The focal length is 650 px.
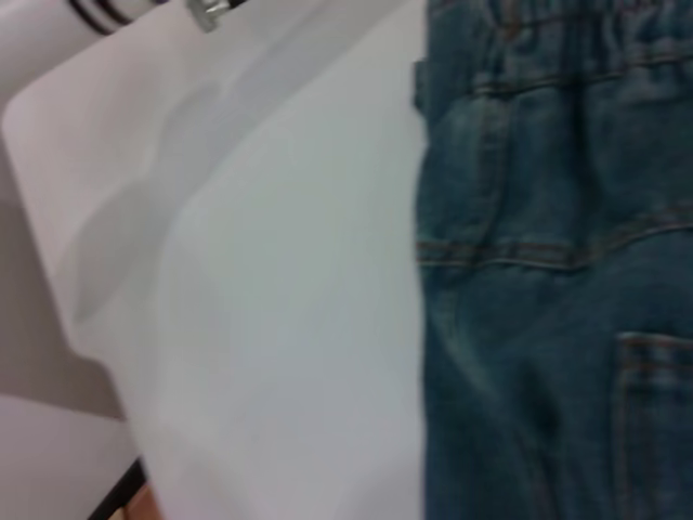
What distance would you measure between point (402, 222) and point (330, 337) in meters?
0.068

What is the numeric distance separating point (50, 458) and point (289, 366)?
3.413 feet

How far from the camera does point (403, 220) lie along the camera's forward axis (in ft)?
1.081

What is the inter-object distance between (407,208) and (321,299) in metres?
0.065

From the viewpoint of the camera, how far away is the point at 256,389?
0.339 m

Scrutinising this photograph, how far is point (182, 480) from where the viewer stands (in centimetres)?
34.3

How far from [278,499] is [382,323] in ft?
0.308

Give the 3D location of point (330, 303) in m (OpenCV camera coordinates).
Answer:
(-0.012, 0.022, 0.335)

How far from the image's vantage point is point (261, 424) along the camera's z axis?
12.87 inches

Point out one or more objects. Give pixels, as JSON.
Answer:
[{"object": "shorts", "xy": [552, 272]}, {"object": "waist", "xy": [563, 44]}]

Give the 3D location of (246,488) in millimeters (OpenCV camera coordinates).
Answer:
(-52, 109, 317)

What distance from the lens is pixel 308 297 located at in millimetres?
346

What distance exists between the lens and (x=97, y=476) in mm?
1284

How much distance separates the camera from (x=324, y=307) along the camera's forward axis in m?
0.337

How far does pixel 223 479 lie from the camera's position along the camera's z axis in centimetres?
32.7
